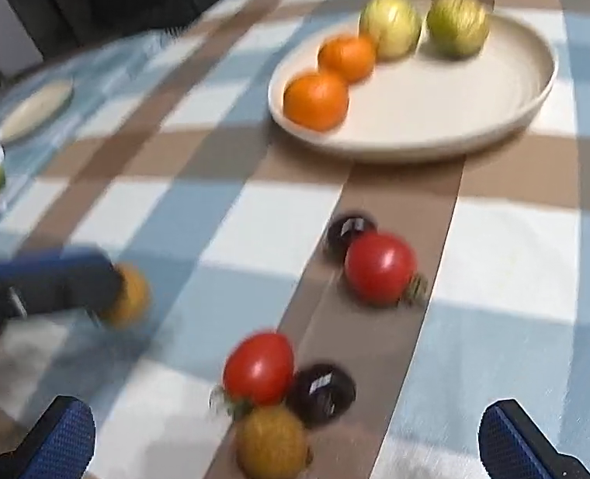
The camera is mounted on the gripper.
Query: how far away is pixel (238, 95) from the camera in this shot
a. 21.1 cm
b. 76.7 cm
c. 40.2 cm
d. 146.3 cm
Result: c.
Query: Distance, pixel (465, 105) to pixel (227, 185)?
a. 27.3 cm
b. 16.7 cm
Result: b.
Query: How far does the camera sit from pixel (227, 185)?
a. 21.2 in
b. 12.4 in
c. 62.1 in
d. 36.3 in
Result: b.
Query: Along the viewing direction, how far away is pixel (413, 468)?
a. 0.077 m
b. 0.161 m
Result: b.
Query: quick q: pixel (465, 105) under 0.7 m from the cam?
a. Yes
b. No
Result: a.
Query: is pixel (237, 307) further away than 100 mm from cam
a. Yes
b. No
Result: a.
